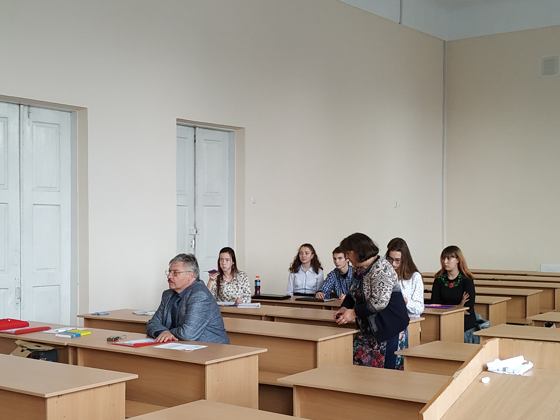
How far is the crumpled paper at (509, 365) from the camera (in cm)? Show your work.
Opposite edges: (486, 365), (533, 365)
Real span ≈ 15.2 cm
Span in pixels = 533 - 486 = 47 px
Focal length ≈ 780 px
Depth = focal length * real span / span in pixels = 780 * 15.2 / 47 = 252.3 cm
